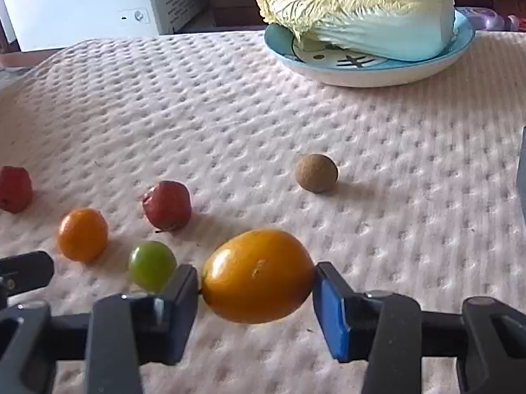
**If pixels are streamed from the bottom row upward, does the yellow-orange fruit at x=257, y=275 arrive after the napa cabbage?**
no

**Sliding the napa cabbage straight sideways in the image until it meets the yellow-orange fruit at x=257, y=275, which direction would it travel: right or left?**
left

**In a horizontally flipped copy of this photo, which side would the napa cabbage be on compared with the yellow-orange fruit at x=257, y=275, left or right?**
left

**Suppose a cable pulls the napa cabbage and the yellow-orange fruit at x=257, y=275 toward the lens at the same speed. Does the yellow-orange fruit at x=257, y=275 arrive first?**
yes

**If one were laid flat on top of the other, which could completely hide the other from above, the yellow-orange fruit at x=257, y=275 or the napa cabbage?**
the napa cabbage

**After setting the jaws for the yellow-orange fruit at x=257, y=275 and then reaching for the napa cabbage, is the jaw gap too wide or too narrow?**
too narrow

